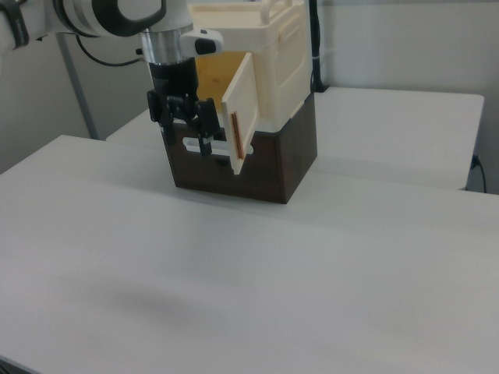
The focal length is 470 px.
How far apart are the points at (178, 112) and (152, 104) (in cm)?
7.6
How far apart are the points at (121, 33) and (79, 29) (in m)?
0.08
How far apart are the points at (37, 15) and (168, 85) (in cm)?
20.9
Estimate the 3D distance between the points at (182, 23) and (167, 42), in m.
0.04
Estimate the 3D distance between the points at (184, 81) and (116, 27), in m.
0.15
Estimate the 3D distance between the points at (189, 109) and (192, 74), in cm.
5.7
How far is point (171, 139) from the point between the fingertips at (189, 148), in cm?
4.5
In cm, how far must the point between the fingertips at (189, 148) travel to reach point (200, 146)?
5.0
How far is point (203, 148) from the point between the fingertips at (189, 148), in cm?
5.2
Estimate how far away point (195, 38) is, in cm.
73.3
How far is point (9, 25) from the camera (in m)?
0.64
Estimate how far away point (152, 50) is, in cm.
73.2
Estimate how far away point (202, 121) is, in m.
0.78
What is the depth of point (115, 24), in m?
0.64
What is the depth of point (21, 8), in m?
0.65
